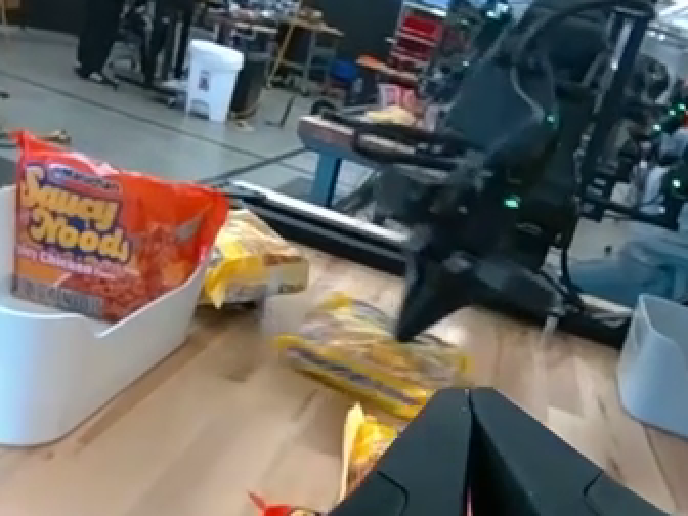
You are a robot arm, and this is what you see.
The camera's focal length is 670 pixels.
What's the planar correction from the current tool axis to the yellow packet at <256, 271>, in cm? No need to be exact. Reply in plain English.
The sideways and vertical offset from the gripper's axis to the yellow packet at <256, 271> is 13 centimetres left and 10 centimetres down.
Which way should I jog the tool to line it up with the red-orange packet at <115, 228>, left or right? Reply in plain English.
The side of the gripper that the red-orange packet at <115, 228> is on is the left.
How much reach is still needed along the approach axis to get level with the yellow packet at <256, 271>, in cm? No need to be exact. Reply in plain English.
For the fingertips to be even with the yellow packet at <256, 271>, the arm must advance 40 centimetres.
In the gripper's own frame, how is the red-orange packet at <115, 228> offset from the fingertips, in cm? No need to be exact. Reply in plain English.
In gripper coordinates, the offset from the fingertips to the red-orange packet at <115, 228> is 21 centimetres left, 5 centimetres down and 34 centimetres forward.
